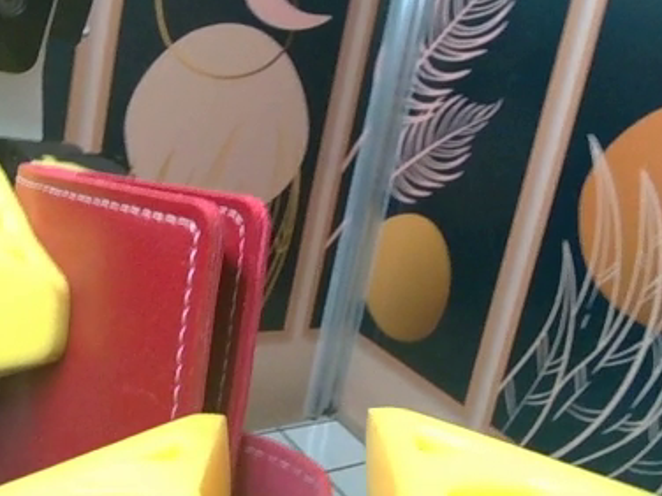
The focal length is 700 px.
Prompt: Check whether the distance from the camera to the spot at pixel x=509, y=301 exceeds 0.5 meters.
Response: Yep

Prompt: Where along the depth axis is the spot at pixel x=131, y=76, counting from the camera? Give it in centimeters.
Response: 76.0 centimeters

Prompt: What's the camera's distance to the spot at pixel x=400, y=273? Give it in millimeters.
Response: 992 millimeters

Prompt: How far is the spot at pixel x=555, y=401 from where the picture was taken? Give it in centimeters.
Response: 80.1 centimeters

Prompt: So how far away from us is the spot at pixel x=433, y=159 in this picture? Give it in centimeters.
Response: 93.4 centimeters

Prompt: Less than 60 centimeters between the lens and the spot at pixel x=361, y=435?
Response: Nope

